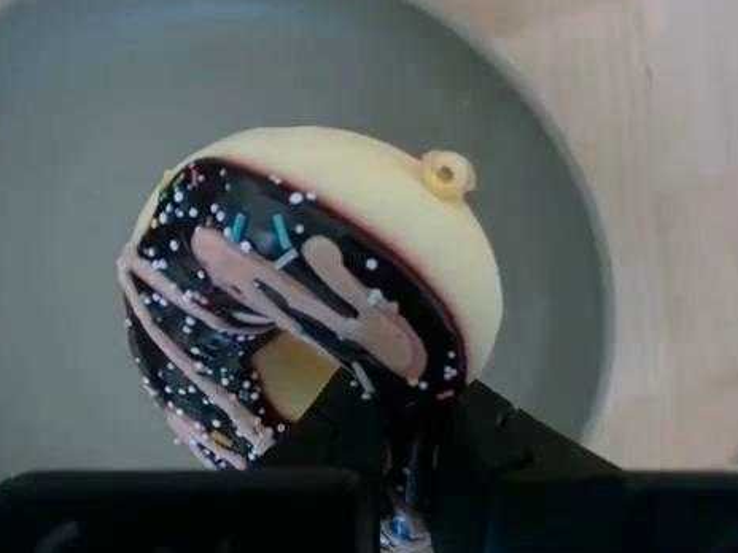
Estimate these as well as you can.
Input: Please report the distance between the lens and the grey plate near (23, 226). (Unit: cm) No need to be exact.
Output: About 15 cm.
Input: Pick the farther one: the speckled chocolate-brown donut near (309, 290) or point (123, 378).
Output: Point (123, 378).
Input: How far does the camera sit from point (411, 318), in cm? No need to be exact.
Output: About 8 cm.
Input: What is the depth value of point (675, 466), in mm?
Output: About 175 mm.
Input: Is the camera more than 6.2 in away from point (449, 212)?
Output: No.
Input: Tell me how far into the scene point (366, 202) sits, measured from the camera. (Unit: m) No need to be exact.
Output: About 0.08 m.
